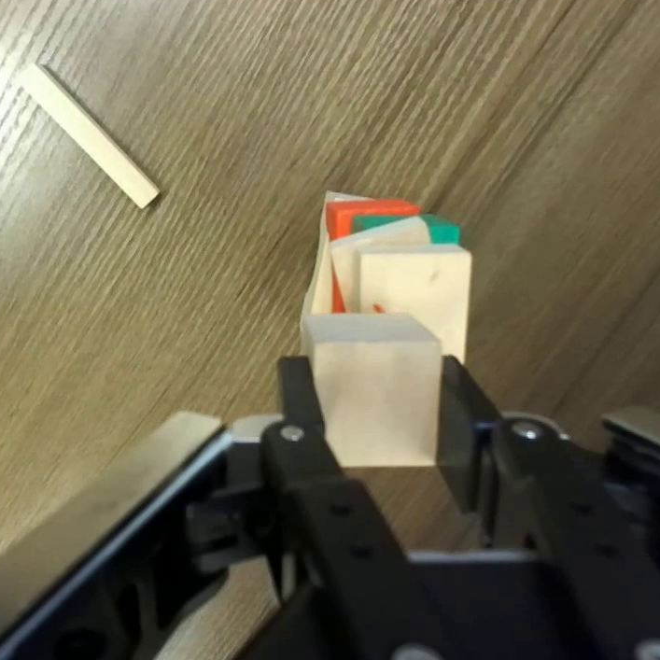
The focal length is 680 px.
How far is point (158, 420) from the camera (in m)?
0.33
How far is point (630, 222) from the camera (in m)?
0.30
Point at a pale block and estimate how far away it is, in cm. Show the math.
Pixel: (374, 353)
Opposite edges: (372, 315), (372, 466)
Apparent size = 466 − 315 = 151 px
Physical size ≈ 3.8 cm
Depth = focal length × physical size / apparent size = 680 × 3.8 / 151 = 17.1 cm
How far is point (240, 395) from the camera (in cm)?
32.5
